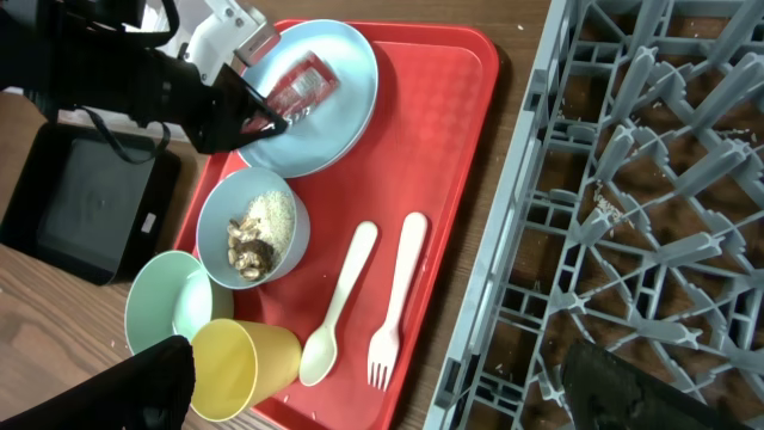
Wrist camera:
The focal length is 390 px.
(1) Left or right: where is the wrapper at <300, 86> relative to the jaws?
Options: right | left
Solution: left
(2) Depth estimate for the wrapper at <300, 86>, please.
Options: 22.2 cm | 71.8 cm | 39.9 cm
Solution: 39.9 cm
